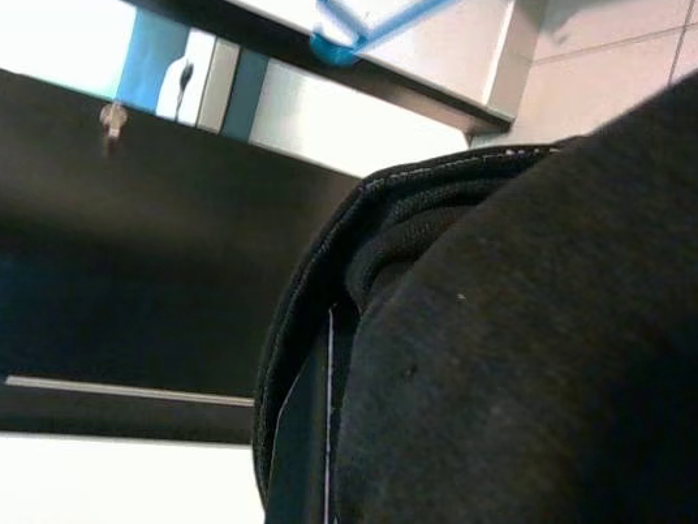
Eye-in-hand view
Between pixel <593, 59> and pixel <444, 318>, the nearer to the camera turns out to be pixel <444, 318>.
Straight-line distance, the black garment at pixel <539, 359> to pixel <638, 166>: 3cm.
The distance separating pixel <672, 250> and pixel <593, 59> is roughly 116cm.
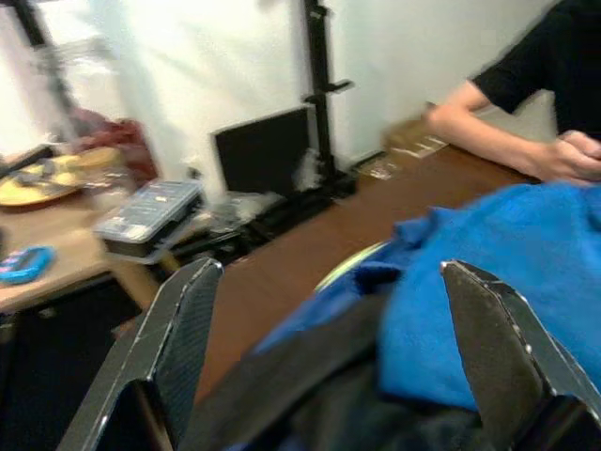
Between pixel <472, 318> and pixel <99, 385>, the nearer to the camera turns out to be pixel <99, 385>.
Straight-line distance, pixel <567, 434> to pixel <24, 27>: 108cm.
The distance separating pixel <536, 378> and pixel <472, 318> is roughly 3cm.
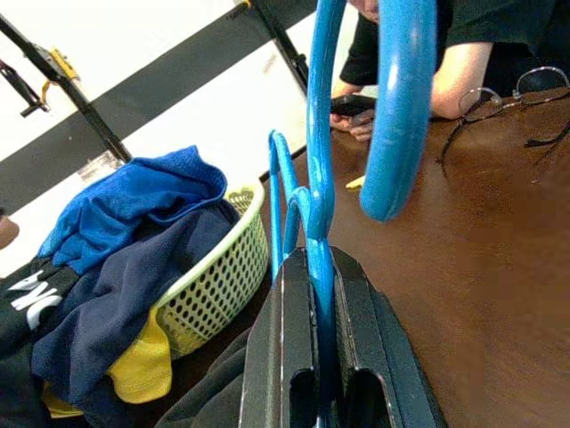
Between pixel <202, 306> and pixel <504, 346>, the nearer to the camera turns out to be pixel <504, 346>.
Straight-line distance, pixel <202, 306> to pixel <166, 251>: 6cm.
The distance separating pixel <492, 125> and pixel <552, 414> is roughly 35cm.
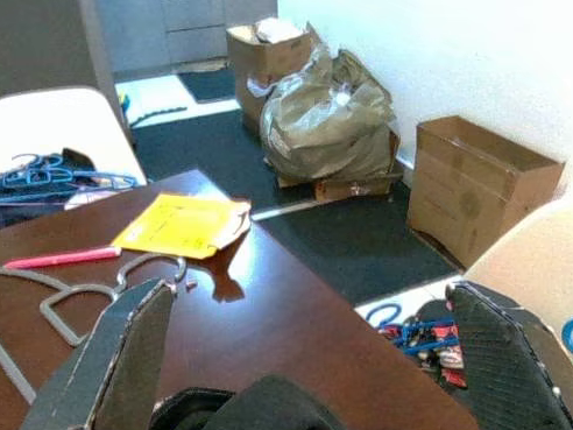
Between pixel <327, 324> and pixel <153, 216>, the nearer to the camera turns out to be pixel <327, 324>.
Straight-line distance, pixel <114, 406> to pixel <248, 209>: 56cm.
The distance separating pixel <5, 420> and pixel <71, 245> is roughly 24cm.
